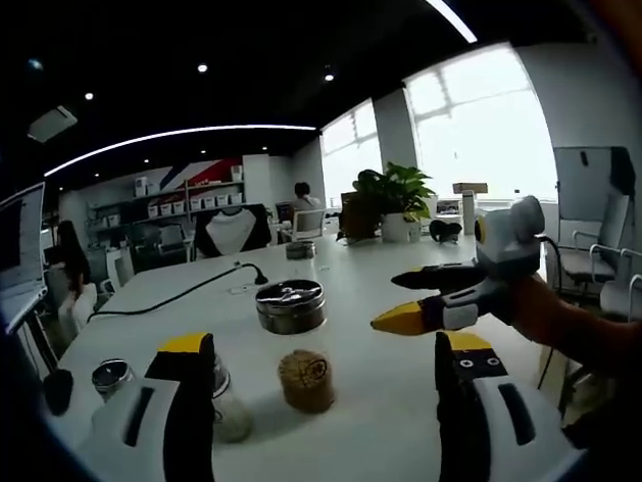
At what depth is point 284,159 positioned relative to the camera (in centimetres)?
529.8

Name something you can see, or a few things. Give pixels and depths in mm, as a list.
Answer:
- brown cork-like ball (306,380): 147 mm
- wide metal lid (290,305): 137 mm

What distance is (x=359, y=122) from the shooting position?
3.186 meters

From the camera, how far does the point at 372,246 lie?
2.902ft

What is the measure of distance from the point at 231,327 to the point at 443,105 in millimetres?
2866

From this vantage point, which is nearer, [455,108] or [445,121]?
[455,108]

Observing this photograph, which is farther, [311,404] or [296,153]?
[296,153]

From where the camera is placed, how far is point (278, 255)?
0.902 meters

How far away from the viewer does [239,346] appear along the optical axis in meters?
0.274

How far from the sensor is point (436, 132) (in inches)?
82.44

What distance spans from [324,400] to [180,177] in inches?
218.14

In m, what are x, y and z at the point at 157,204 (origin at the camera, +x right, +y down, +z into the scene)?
(-3.773, -0.825, 3.839)

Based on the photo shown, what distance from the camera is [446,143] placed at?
6.628ft

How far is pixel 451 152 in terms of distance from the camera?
6.553 feet

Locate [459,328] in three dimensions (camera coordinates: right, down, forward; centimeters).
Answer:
(12.0, 7.6, 14.6)

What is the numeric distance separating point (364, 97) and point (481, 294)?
3605 millimetres

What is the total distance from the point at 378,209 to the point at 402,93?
241.1 cm

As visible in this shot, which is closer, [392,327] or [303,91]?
[392,327]
